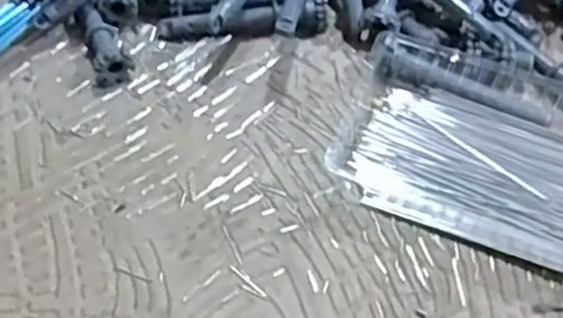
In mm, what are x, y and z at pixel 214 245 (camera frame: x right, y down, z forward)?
(-31, 39, 336)

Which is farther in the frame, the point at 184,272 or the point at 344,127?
the point at 344,127

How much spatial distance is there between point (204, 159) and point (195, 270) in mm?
61

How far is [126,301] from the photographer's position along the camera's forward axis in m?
0.32

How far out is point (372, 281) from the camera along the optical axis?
0.33 metres

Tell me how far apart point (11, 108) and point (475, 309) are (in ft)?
0.82

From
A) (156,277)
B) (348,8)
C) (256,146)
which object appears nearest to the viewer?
(156,277)

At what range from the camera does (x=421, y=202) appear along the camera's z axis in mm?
356

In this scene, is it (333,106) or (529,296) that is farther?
(333,106)

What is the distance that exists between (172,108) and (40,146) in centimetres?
6.9

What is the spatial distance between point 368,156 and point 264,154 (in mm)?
53

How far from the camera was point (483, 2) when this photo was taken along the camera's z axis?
412 mm

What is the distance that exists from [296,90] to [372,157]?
0.06 m

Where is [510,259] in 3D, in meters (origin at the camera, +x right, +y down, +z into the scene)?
(0.106, 0.046, 0.340)

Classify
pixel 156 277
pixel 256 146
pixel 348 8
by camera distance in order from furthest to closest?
pixel 348 8 → pixel 256 146 → pixel 156 277

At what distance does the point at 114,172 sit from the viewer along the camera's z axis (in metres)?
0.35

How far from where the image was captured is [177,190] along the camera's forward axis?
0.35m

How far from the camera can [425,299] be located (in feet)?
1.07

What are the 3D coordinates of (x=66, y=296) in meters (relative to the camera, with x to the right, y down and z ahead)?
(-0.093, 0.060, 0.317)

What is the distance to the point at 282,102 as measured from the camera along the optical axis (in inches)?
15.22

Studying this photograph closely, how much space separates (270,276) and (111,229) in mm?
77

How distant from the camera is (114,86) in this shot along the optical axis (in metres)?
0.39
